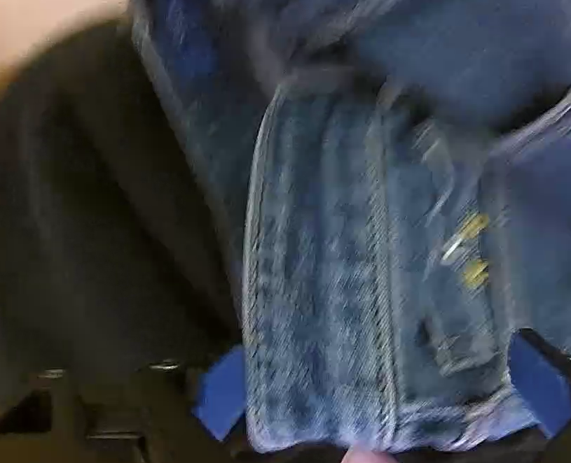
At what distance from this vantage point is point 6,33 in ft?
3.786

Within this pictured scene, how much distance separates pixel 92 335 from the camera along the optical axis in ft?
0.624

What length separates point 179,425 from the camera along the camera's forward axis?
7.7 centimetres

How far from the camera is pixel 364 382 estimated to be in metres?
0.145

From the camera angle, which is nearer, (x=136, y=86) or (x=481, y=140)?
(x=481, y=140)

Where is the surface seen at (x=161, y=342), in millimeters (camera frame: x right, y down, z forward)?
(-46, 40, 184)

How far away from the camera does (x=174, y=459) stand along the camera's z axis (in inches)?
2.66

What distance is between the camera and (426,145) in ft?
0.526

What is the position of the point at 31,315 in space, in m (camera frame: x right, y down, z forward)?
(-0.109, 0.035, 0.202)

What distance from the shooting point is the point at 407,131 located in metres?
0.160

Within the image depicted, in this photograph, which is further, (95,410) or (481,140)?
(481,140)

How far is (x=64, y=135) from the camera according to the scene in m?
0.204

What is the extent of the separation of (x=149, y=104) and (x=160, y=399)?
0.141m

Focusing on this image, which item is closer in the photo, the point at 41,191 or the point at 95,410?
the point at 95,410

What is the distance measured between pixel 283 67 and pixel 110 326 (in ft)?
0.366

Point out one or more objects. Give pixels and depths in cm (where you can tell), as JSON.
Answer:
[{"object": "jeans", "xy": [387, 165]}, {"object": "black garment", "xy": [72, 201], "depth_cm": 19.5}]
